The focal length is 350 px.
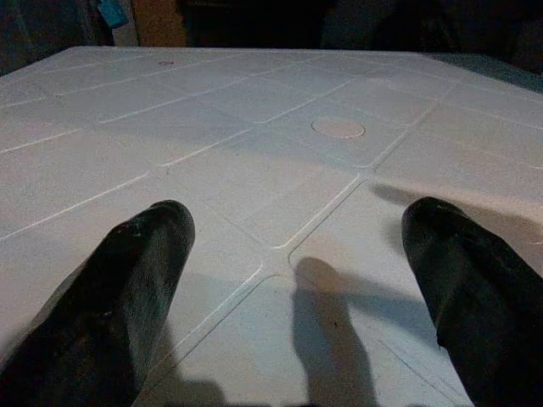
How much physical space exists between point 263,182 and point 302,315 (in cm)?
10.6

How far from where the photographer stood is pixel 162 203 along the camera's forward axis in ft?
0.323

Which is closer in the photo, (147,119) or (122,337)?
(122,337)

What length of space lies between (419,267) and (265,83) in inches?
15.14

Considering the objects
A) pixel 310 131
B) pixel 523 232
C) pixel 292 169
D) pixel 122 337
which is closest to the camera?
pixel 122 337

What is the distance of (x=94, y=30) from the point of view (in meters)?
0.659

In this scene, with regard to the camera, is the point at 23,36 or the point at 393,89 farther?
the point at 23,36

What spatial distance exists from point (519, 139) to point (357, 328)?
278 mm

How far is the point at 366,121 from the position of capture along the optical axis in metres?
0.333

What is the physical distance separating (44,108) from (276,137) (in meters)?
0.234

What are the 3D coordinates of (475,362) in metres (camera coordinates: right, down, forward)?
(0.041, 0.033, 0.070)

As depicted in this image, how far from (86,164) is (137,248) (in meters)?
0.203

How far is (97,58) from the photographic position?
1.745 ft

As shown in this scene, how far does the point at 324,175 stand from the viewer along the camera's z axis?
0.239 metres

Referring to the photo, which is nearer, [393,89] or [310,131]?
[310,131]

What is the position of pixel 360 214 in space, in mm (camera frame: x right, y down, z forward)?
(48, 7, 201)

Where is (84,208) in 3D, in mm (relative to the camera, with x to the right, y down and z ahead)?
(-112, 3, 199)

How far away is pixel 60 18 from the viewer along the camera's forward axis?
59.1cm

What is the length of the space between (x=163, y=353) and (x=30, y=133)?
253 millimetres

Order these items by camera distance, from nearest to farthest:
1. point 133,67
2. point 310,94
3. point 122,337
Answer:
point 122,337 < point 310,94 < point 133,67

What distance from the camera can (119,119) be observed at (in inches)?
12.51

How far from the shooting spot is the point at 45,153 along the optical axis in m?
0.253

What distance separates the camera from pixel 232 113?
0.338 metres
